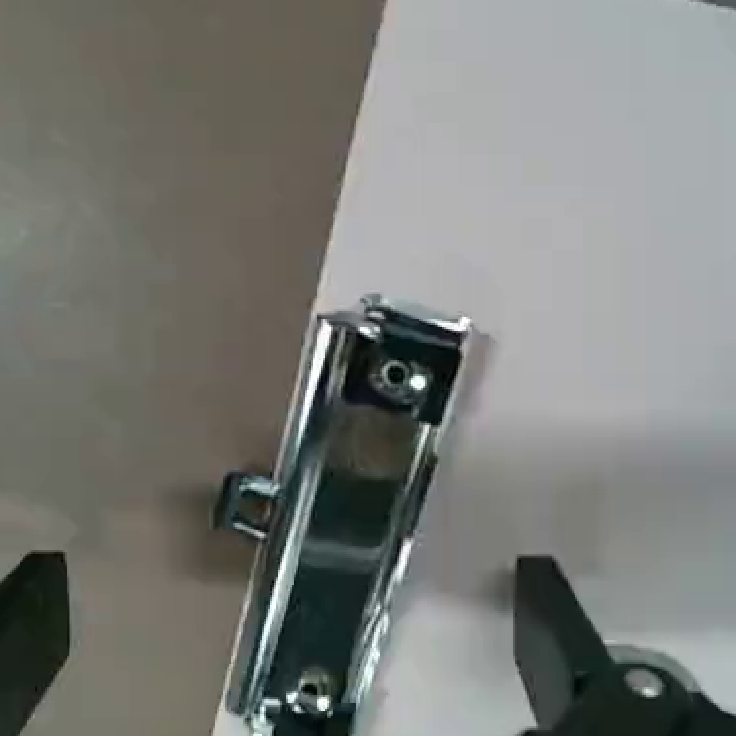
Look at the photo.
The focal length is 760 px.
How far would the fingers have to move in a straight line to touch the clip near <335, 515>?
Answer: 1.5 cm
